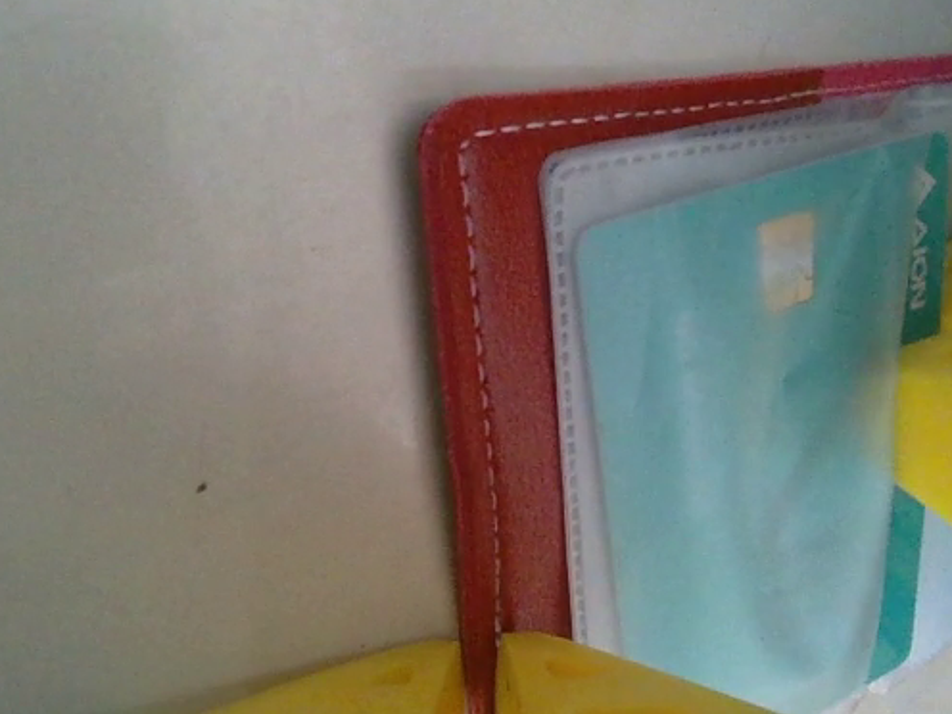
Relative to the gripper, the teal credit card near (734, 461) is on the right.
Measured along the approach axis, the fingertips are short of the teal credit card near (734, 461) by 17 mm.
